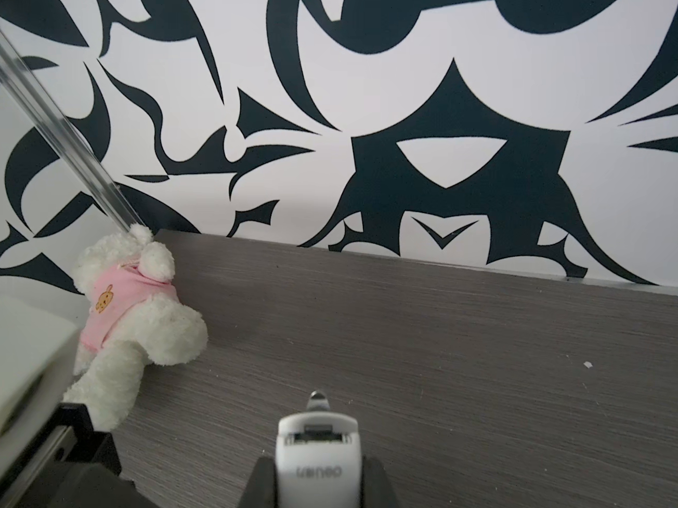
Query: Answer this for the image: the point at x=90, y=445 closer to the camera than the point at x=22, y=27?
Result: yes
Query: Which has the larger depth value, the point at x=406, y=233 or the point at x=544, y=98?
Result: the point at x=406, y=233
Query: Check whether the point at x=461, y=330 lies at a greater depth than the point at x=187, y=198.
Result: no
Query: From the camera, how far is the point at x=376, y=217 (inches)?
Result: 19.5 in
